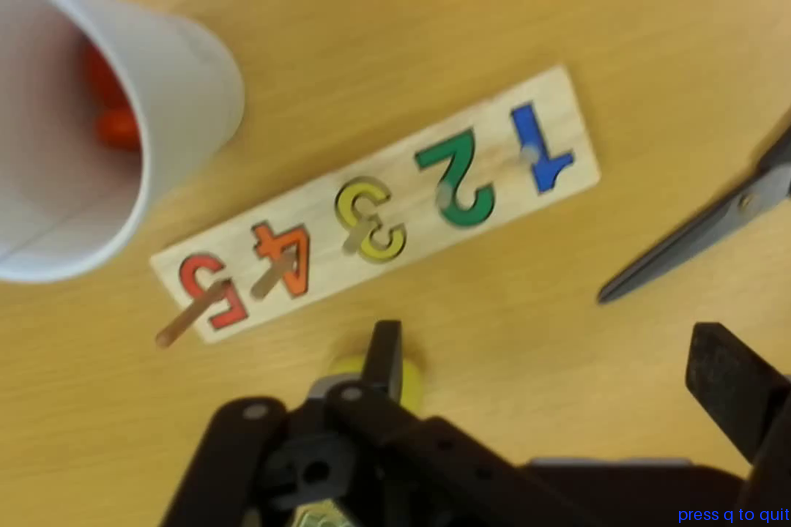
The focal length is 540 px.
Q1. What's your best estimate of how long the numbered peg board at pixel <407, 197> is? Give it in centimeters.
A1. Around 21.8 cm.

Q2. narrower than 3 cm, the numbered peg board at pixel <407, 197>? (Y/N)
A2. N.

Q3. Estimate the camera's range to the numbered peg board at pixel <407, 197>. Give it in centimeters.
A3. Around 24.9 cm.

